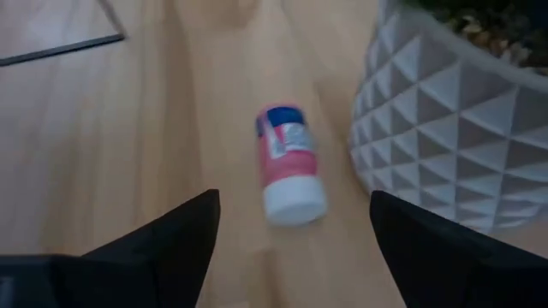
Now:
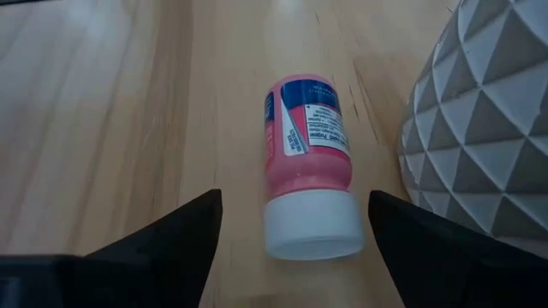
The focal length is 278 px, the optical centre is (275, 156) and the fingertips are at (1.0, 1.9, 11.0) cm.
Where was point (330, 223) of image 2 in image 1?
[305, 195]
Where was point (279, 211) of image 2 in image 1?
[273, 192]
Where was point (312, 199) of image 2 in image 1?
[292, 183]
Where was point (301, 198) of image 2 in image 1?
[285, 182]
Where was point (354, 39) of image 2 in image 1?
[314, 66]
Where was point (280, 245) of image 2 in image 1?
[275, 213]
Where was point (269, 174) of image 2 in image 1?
[264, 171]
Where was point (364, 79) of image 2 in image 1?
[323, 97]
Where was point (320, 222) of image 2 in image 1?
[299, 195]
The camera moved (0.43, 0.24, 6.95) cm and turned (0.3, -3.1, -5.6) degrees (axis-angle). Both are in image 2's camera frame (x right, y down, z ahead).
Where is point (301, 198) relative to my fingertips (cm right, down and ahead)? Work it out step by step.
Same point in image 1: (285, 182)
Lens distortion: small
Without the rotation = (285, 182) rotated by (-0.3, 3.1, 5.6) degrees = (297, 185)
Disparity in y = 185 - 198 = -13 px
Pixels from centre = 185 - 156 = 29 px
Depth = (focal length * move down - pixels from centre * move ahead) / disparity = (278 * 0.24 - 29 * 6.95) / (-13) = (66.72 - 201.55) / (-13) = -134.83 / (-13) = 10.4 cm
Right of the camera = (x - centre x) * depth / focal length = (301 - 275) * 10.4 / 278 = 1.0 cm
Down from the camera = (y - centre y) * depth / focal length = (198 - 156) * 10.4 / 278 = 1.6 cm
From the fingertips = (right, down, depth) - fingertips = (1.0, 1.6, 10.4) - (1.0, 1.9, 11.0) = (0.0, -0.3, -0.6) cm
Between the fingers? yes
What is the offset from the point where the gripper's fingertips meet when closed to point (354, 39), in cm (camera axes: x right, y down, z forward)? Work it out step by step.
Same point in image 1: (314, 66)
Lens distortion: small
Without the rotation = (314, 66) rotated by (-0.3, 3.1, 5.6) degrees = (338, 72)
Disparity in y = 72 - 39 = 33 px
Pixels from centre = 72 - 156 = -84 px
Depth = (focal length * move down - pixels from centre * move ahead) / disparity = (278 * 0.24 - (-84) * 6.95) / 33 = (66.72 - (-583.8)) / 33 = 650.52 / 33 = 19.7 cm
Right of the camera = (x - centre x) * depth / focal length = (354 - 275) * 19.7 / 278 = 5.6 cm
Down from the camera = (y - centre y) * depth / focal length = (39 - 156) * 19.7 / 278 = -8.3 cm
From the fingertips = (right, down, depth) - fingertips = (5.6, -8.3, 19.7) - (1.0, 1.9, 11.0) = (4.6, -10.2, 8.7) cm
Between the fingers? no
